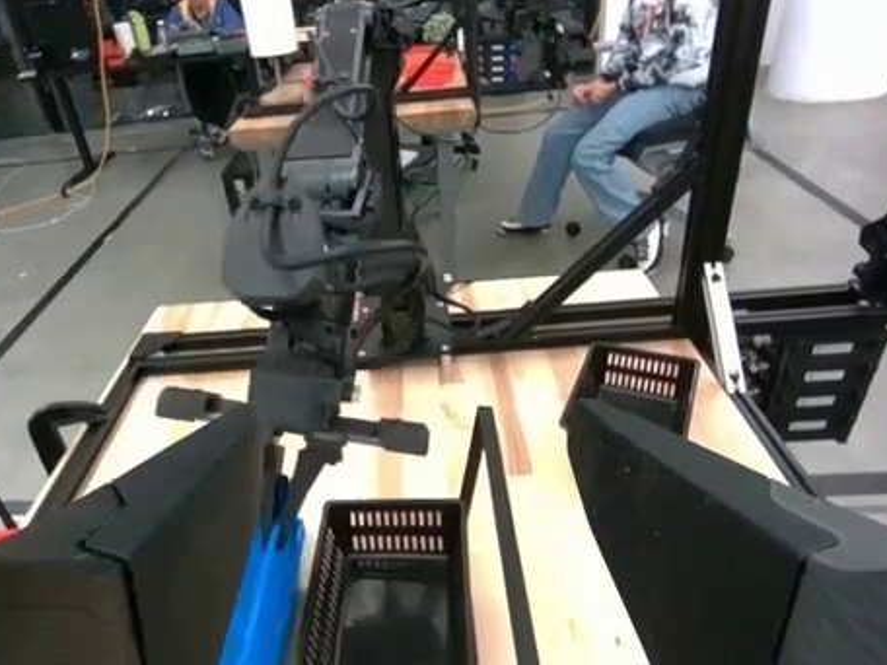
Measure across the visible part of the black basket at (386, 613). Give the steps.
Physical size ≈ 12.4 cm
Edges: (310, 582), (467, 582)
Apparent size = 467 - 310 = 157 px
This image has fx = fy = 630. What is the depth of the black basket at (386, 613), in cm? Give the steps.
Depth = focal length × physical size / apparent size = 630 × 12.4 / 157 = 49.8 cm
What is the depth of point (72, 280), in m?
3.129
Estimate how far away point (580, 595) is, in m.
0.517
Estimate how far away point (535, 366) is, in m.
0.782
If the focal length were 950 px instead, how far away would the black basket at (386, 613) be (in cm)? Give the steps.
Depth = focal length × physical size / apparent size = 950 × 12.4 / 157 = 75.0 cm
